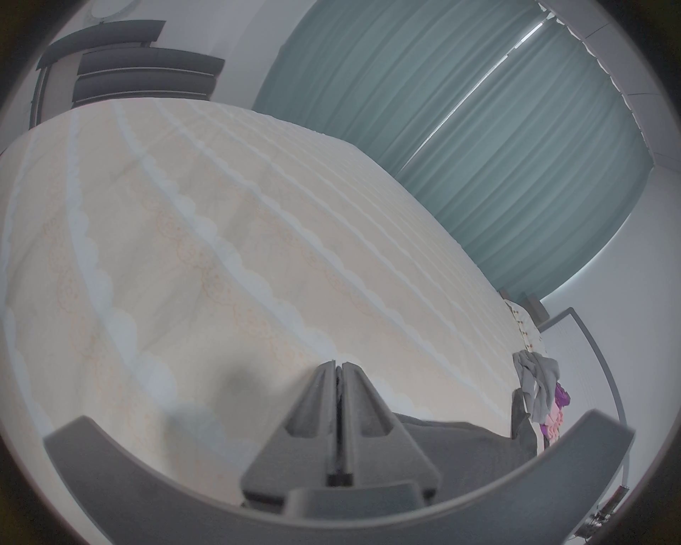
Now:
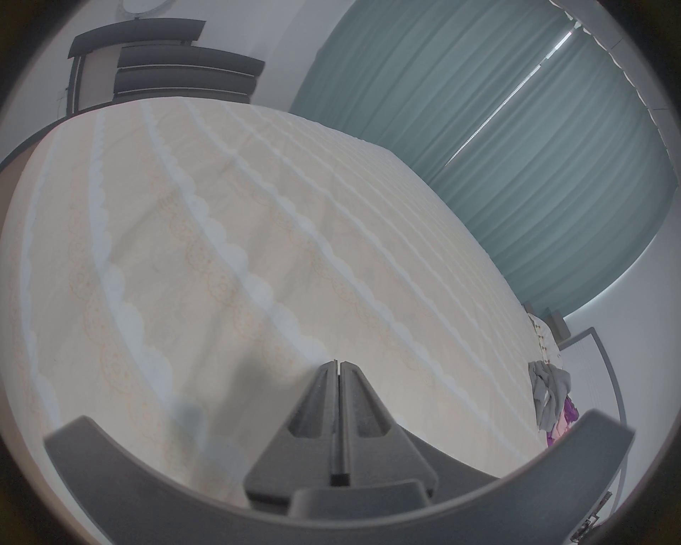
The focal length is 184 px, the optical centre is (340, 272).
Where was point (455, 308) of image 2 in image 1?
[428, 315]
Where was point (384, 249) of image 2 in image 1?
[329, 252]
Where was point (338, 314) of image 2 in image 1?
[243, 362]
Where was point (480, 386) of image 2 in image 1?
[464, 405]
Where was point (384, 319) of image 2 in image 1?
[321, 356]
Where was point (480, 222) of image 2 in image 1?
[451, 212]
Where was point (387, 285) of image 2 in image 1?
[329, 303]
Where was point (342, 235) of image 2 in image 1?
[264, 241]
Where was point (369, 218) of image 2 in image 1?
[310, 214]
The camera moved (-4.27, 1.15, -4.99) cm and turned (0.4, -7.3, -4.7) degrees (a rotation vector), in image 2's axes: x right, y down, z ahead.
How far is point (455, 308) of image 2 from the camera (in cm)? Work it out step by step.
Match in image 1: (428, 315)
Lens distortion: too large to triangulate
Estimated depth ≈ 25.5 cm
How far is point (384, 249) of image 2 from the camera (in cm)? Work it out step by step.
Match in image 1: (329, 252)
Lens distortion: small
Without the rotation = (329, 252) rotated by (-0.4, 7.3, 4.7) degrees = (354, 253)
Parallax in x = 354 - 384 = -30 px
Pixels from centre = 354 - 340 = 14 px
Depth = (focal length × move right - pixels from centre × move ahead) / parallax = (184 × (-4.27) - 14 × (-4.99)) / (-30) = (-785.68 - (-69.86)) / (-30) = -715.82 / (-30) = 23.9 cm
